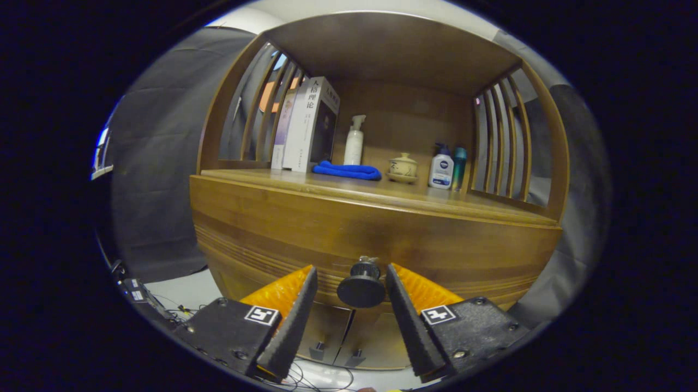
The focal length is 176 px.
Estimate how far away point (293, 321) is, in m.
0.07
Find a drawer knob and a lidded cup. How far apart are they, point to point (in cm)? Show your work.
Drawer knob: pixel (361, 285), depth ≈ 10.7 cm
Lidded cup: pixel (403, 165), depth ≈ 40.4 cm
Difference across the image ≈ 19.4 cm
Depth difference = 40.4 − 10.7 = 29.7 cm
Total distance = √(difference across the image² + depth difference²) = √(19.4² + 29.7²) = 35.5 cm
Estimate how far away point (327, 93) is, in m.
0.37
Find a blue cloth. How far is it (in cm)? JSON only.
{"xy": [347, 171], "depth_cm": 35.0}
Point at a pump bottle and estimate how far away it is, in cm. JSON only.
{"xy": [354, 141], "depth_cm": 44.4}
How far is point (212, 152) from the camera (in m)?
0.21
